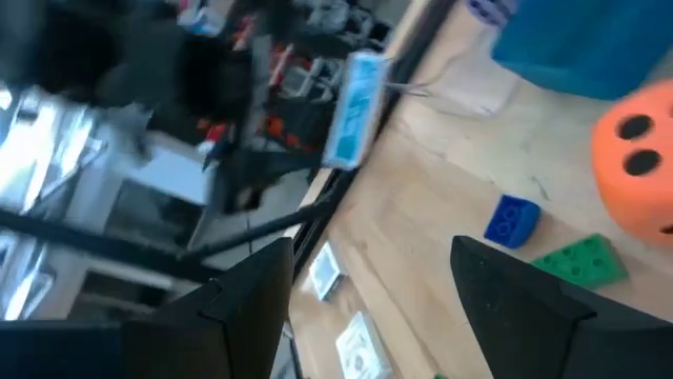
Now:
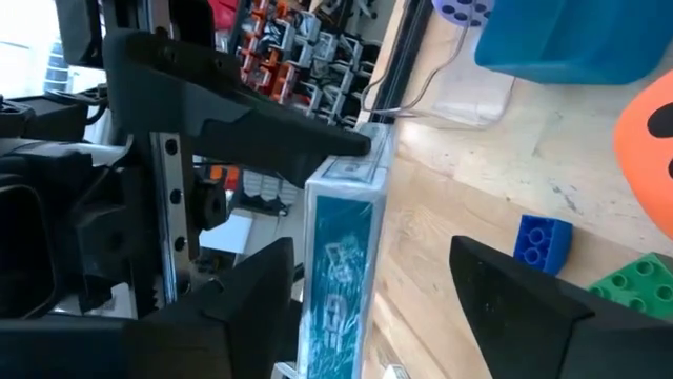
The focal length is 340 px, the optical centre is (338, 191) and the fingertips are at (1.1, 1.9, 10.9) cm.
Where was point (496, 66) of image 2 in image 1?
[508, 63]
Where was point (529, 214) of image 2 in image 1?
[507, 194]
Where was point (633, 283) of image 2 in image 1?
[577, 255]
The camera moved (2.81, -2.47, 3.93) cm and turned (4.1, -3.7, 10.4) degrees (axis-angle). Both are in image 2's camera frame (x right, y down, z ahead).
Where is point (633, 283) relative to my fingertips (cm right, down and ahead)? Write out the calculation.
Same point in image 1: (577, 255)
Lens distortion: small
Without the rotation = (577, 255) rotated by (-4.1, 3.7, -10.4) degrees = (625, 235)
Disparity in y = 235 - 283 = -48 px
Pixels from centre = 235 - 191 = 44 px
Depth = (focal length * move down - pixels from centre * move ahead) / disparity = (340 * (-2.47) - 44 * 3.93) / (-48) = (-839.8 - 172.92) / (-48) = -1012.72 / (-48) = 21.1 cm
Right of the camera ≈ 18.6 cm
Down from the camera ≈ 5.8 cm
Offset = (right, down, depth) - fingertips = (18.6, 5.8, 21.1) - (1.1, 1.9, 10.9) = (17.5, 3.9, 10.2) cm
Between the fingers? no
